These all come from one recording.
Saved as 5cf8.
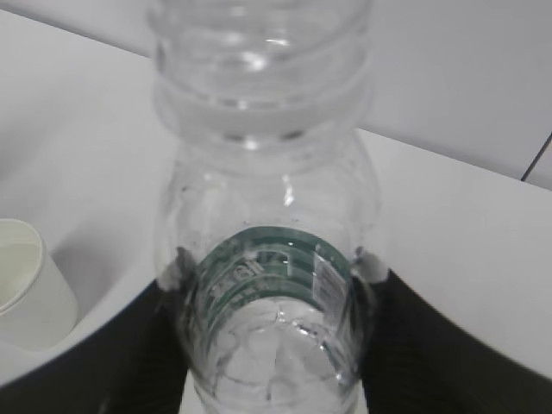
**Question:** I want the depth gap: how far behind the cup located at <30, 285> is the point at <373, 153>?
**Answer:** It's 16.9 cm deeper.

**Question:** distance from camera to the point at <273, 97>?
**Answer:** I'd say 42.7 cm.

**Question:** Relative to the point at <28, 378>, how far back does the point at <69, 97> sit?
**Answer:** The point at <69, 97> is farther by 45.2 cm.

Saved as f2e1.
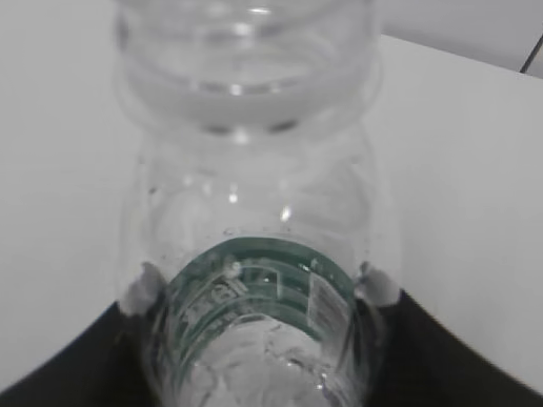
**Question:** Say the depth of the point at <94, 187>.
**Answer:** It's roughly 30.3 cm from the lens.

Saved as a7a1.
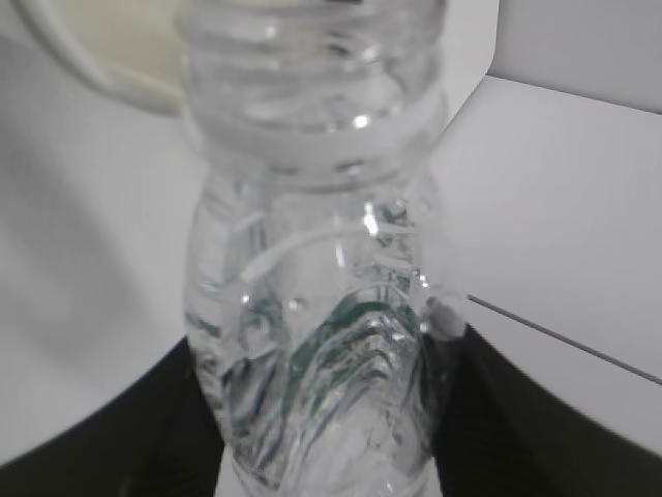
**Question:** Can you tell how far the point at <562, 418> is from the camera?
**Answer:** About 7.4 cm from the camera.

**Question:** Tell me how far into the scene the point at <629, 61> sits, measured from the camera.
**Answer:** Its depth is about 66.0 cm.

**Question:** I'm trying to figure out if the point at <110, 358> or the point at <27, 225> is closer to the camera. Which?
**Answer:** The point at <27, 225>, it seems.

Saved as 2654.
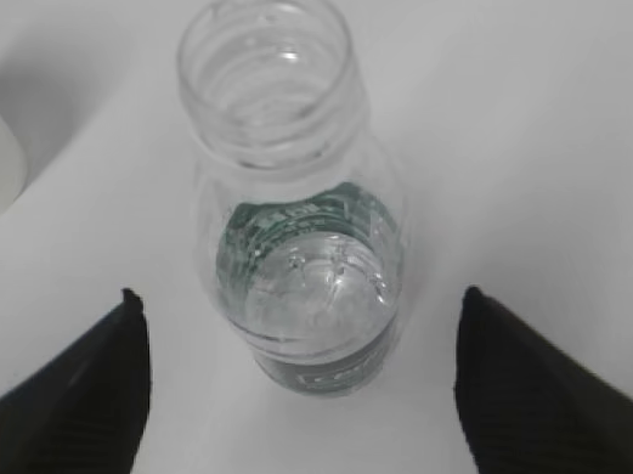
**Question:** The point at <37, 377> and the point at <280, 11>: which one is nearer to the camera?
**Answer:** I'd say the point at <37, 377>.

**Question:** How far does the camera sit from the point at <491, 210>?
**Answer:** 26.5 cm from the camera.

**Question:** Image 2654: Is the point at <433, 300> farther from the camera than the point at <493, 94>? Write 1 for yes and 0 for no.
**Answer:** 0

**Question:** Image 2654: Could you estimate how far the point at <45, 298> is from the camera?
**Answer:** 26.5 cm from the camera.

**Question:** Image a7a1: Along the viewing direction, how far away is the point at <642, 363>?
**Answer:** Approximately 45.4 cm.

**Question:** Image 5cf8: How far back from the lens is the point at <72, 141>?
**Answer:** Its depth is about 47.0 cm.

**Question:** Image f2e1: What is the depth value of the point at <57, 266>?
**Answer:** That's 27.7 cm.

